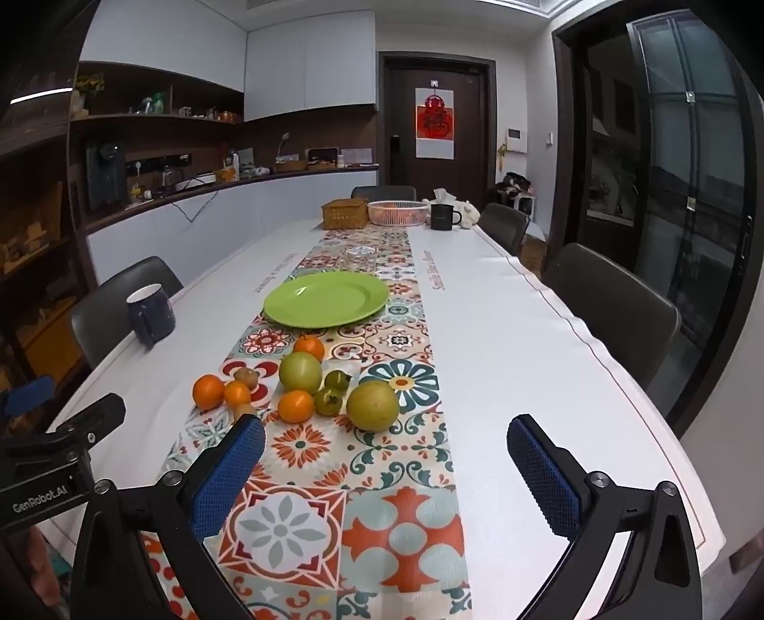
Is the pixel column number of the tangerine at (208, 388) lower than that of the image's centre column?
yes
Viewed in portrait after an anticlockwise quarter-turn, does the whole navy mug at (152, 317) lie toward the bottom or top?
bottom
If the arm on the image's right takes whichever of the two is further right, which does it take, the pale round fruit at (372, 408) or the tangerine at (208, 388)?
the pale round fruit
If something were placed exactly halfway between the whole navy mug and the pale round fruit at (372, 408), would it appear to the left of the whole navy mug?
no
